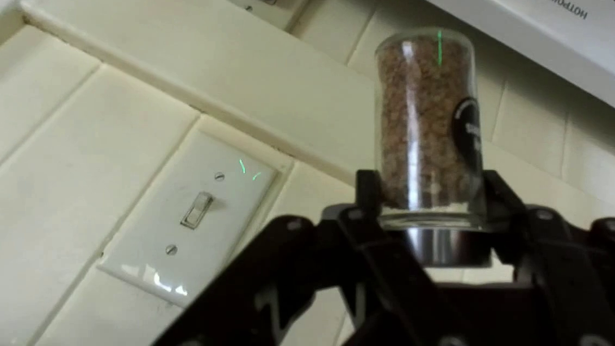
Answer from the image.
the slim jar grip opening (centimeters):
4.0
